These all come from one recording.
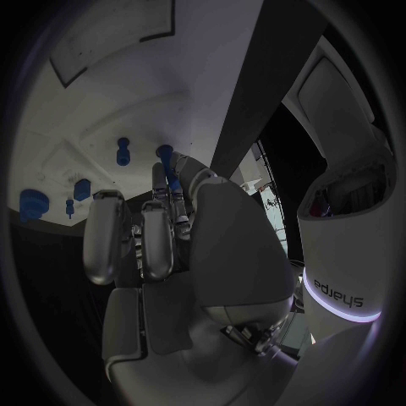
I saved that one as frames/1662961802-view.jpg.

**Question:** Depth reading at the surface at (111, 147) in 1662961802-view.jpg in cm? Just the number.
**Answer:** 9.1

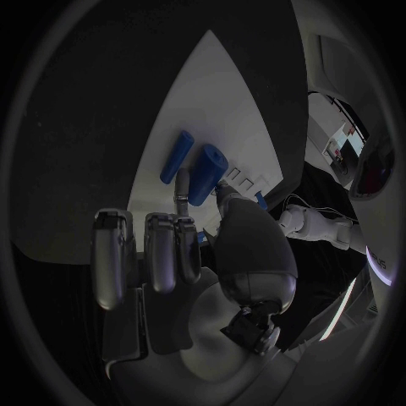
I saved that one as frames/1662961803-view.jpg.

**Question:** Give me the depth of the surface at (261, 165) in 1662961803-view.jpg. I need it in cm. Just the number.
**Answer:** 20.3

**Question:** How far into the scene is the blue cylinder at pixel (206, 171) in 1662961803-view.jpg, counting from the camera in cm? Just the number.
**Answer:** 11.5

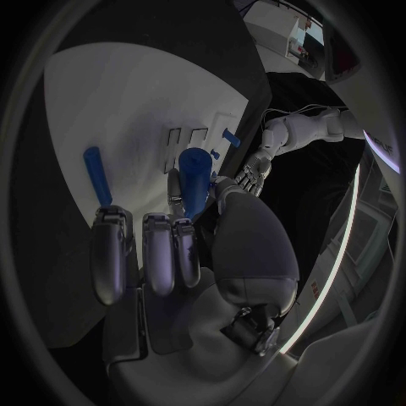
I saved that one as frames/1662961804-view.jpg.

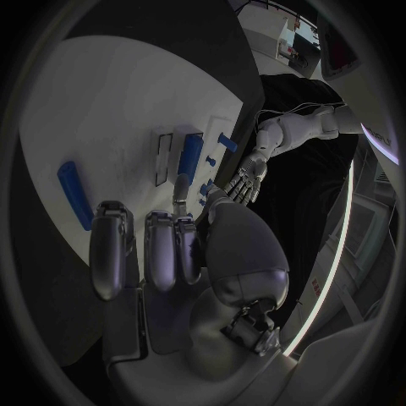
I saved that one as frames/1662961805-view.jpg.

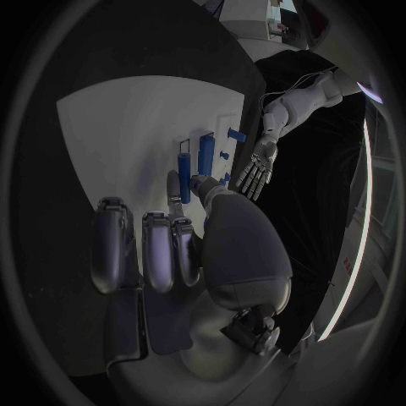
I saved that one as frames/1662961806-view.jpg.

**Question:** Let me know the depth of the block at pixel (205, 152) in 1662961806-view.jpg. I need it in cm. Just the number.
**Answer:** 16.9

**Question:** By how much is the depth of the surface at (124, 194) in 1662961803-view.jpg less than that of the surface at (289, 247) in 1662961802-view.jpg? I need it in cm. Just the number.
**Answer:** 72.3

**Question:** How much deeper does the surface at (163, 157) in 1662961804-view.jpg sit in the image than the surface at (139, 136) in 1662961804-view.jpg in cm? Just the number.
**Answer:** 3.8

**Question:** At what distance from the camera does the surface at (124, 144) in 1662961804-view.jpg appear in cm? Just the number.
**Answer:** 9.5

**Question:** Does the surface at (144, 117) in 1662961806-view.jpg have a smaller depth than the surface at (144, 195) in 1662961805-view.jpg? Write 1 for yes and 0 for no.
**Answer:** 1

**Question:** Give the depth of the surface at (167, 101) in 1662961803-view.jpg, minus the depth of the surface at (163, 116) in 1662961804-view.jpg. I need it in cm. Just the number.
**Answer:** -3.7

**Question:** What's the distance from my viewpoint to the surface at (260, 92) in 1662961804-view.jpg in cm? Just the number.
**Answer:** 29.6

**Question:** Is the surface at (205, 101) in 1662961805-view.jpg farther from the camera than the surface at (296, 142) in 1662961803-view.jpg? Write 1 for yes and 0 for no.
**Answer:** 0

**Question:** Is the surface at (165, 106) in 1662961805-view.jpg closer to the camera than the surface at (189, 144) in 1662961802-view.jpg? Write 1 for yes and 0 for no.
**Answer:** 1

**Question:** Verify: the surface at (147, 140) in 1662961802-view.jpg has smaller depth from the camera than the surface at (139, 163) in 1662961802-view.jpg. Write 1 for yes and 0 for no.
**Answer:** 1

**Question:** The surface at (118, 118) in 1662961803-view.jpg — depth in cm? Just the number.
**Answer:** 7.2

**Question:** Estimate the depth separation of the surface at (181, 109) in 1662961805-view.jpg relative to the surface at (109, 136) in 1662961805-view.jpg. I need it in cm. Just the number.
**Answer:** 5.1

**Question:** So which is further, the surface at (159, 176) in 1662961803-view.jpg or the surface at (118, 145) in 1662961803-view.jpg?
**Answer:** surface at (159, 176) in 1662961803-view.jpg

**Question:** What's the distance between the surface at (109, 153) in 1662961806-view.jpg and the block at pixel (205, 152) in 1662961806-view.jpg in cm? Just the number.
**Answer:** 13.0

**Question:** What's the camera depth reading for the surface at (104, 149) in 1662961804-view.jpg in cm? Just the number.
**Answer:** 8.0

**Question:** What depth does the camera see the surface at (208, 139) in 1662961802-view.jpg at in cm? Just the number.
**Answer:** 16.0

